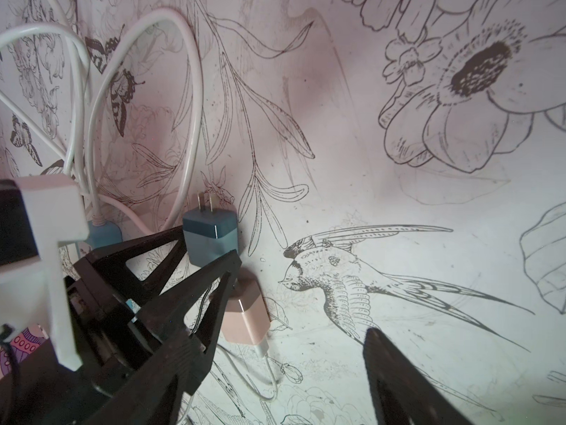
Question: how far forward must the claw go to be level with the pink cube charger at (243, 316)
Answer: Close to 75 mm.

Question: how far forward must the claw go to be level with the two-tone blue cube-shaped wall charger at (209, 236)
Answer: Close to 95 mm.

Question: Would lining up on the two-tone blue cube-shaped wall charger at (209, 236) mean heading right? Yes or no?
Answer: No

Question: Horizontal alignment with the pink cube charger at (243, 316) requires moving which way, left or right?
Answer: Left.

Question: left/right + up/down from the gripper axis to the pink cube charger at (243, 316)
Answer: Move the gripper 28 mm to the left and 73 mm down.

